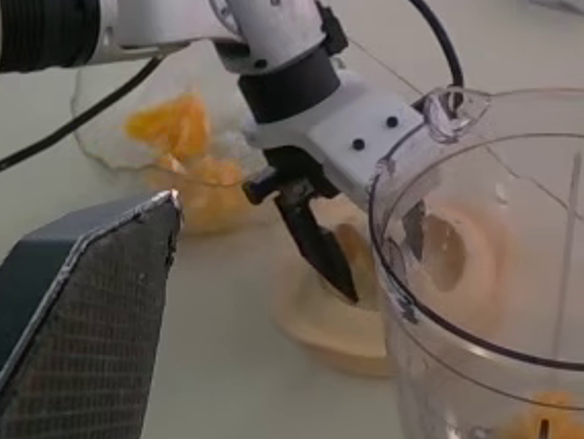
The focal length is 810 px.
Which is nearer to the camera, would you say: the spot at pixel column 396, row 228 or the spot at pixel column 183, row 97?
spot at pixel column 396, row 228
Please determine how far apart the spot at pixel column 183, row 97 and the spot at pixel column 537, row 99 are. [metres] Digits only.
0.335
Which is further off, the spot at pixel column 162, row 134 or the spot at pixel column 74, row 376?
spot at pixel column 162, row 134
